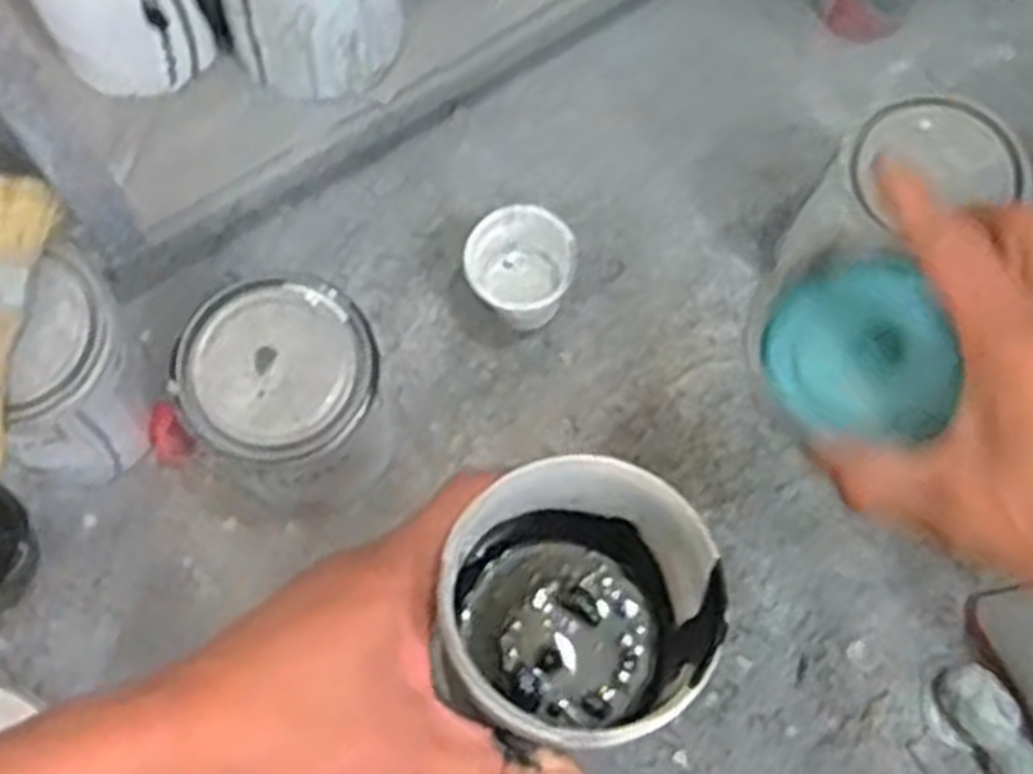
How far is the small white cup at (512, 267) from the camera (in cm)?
70.2
